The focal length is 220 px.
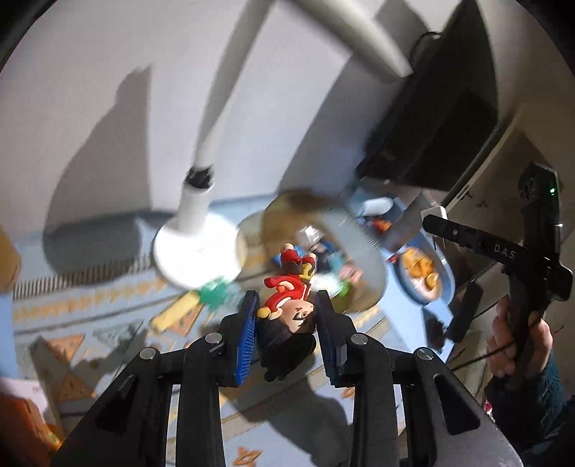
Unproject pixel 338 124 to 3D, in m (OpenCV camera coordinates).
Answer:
(0.108, -0.229, 0.418)

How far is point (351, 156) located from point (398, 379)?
1.795 ft

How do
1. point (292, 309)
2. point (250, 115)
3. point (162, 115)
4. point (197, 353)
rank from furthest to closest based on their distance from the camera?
point (250, 115)
point (162, 115)
point (292, 309)
point (197, 353)

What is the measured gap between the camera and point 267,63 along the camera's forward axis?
250 mm

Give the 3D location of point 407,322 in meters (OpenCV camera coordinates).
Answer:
(0.287, 0.209, 0.441)

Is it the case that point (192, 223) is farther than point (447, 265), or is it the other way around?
point (447, 265)

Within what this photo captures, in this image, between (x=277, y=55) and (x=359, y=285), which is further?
(x=359, y=285)

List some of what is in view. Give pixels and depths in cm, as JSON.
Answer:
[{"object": "white desk lamp", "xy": [195, 251], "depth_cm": 33.5}, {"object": "gold ribbed bowl", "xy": [366, 261], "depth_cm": 46.4}, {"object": "green toy", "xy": [213, 293], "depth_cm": 29.9}, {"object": "yellow stick", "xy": [176, 312], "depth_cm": 26.5}, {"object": "small figurine", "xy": [287, 308], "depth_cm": 11.2}]

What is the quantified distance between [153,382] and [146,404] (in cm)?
1.0

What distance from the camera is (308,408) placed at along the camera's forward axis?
0.25 m

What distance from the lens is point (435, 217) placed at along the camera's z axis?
0.586 feet

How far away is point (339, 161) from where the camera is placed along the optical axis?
52.3 cm

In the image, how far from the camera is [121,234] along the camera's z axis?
0.998 ft

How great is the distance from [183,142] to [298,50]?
0.745 feet

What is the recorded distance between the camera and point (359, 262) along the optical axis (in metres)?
0.48

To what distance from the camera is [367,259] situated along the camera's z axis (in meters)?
0.46

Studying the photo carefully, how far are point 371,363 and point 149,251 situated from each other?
14.05 inches

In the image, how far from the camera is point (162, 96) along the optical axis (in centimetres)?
21.5
